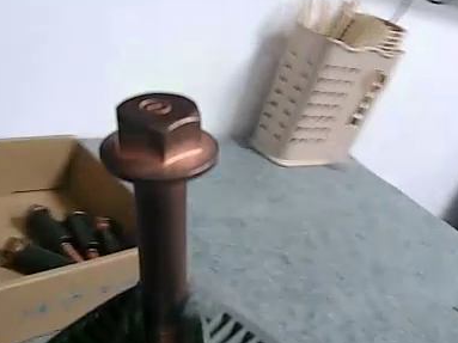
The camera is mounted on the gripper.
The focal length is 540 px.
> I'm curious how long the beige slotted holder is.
20.1 cm.
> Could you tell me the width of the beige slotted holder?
13.6 cm.
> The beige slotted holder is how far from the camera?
62.2 cm.
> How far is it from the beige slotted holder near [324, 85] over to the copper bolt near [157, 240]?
56.1 cm.
